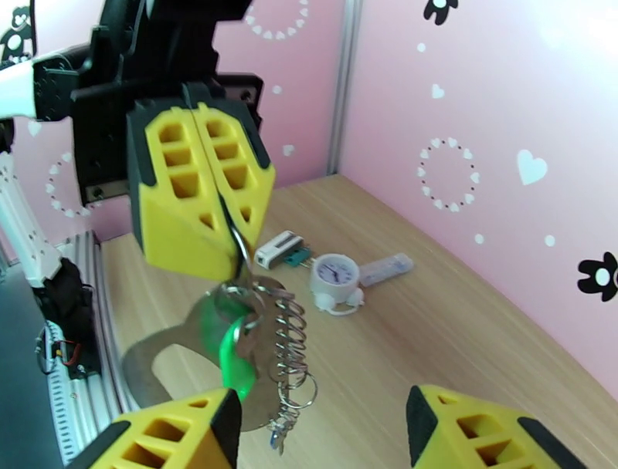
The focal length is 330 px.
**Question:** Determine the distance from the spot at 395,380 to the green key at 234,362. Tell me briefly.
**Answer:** roughly 40 centimetres

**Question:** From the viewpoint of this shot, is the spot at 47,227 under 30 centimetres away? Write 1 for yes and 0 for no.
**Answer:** 0

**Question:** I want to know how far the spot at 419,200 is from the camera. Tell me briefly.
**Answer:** 78 centimetres or so.

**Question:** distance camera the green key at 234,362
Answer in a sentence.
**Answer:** The green key at 234,362 sits about 12 centimetres away.

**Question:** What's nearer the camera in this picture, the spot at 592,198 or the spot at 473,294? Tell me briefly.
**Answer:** Looks like the spot at 592,198.

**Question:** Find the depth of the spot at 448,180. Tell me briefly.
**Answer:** 69 centimetres or so.

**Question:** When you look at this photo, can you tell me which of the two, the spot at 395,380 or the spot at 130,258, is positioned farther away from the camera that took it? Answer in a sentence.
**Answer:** The spot at 130,258 is the farther one.

